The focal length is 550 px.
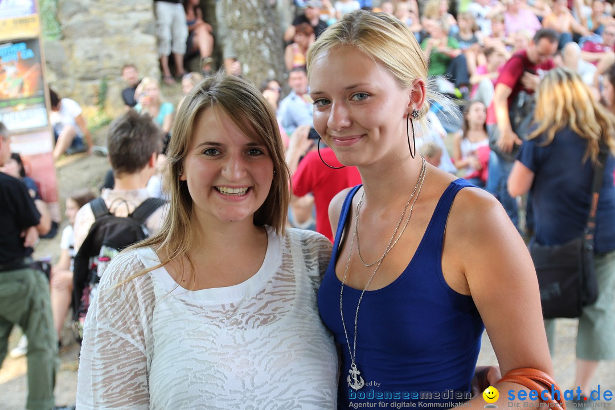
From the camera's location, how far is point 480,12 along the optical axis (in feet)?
33.0

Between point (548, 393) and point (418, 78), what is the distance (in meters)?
0.91

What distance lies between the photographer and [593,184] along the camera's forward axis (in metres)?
3.19

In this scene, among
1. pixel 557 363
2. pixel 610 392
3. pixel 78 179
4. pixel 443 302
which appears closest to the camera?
pixel 443 302

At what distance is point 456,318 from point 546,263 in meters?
1.97

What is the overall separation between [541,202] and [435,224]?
2198 millimetres

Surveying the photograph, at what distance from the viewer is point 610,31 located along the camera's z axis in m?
9.01

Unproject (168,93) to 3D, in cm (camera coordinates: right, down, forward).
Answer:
(-227, -183, 898)

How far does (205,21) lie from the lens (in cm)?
1025

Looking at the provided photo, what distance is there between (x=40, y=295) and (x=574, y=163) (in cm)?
346

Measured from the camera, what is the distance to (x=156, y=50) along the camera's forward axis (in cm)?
881

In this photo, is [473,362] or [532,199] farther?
[532,199]

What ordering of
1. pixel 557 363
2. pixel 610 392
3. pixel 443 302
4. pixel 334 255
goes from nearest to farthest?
pixel 443 302 < pixel 334 255 < pixel 610 392 < pixel 557 363

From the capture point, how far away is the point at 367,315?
1587mm

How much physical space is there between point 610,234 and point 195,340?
271 centimetres

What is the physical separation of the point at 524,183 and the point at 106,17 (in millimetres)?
7324

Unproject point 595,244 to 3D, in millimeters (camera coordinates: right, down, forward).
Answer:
(1700, 234, 3232)

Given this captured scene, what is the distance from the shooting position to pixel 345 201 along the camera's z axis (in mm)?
1941

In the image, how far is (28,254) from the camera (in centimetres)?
365

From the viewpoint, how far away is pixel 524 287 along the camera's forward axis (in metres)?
1.35

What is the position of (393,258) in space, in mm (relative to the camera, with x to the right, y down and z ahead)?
(250, 154, 1586)

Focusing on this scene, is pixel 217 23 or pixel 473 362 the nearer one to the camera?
pixel 473 362

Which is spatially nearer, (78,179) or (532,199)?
(532,199)
